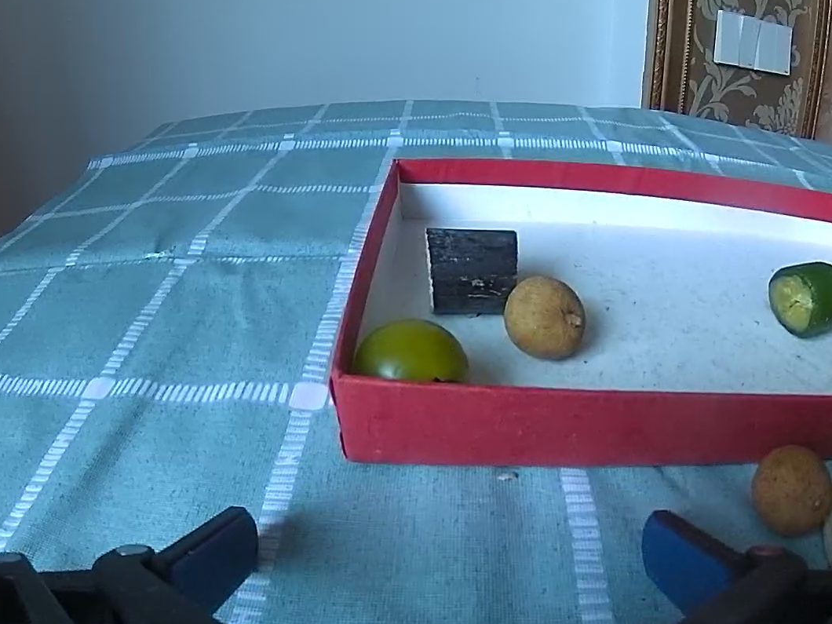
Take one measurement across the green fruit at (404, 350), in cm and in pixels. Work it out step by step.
Real size ≈ 3.2 cm
Edge pixels: (356, 350), (463, 350)
Apparent size = 463 - 356 = 107 px
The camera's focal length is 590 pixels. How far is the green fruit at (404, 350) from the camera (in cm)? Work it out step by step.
Distance from the camera = focal length · real size / apparent size = 590 · 3.2 / 107 = 17.6 cm
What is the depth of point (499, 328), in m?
0.23
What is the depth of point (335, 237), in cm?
30.6
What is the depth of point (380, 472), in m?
0.17
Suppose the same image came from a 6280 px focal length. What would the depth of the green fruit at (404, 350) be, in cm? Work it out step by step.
Distance from the camera = focal length · real size / apparent size = 6280 · 3.2 / 107 = 187.8 cm
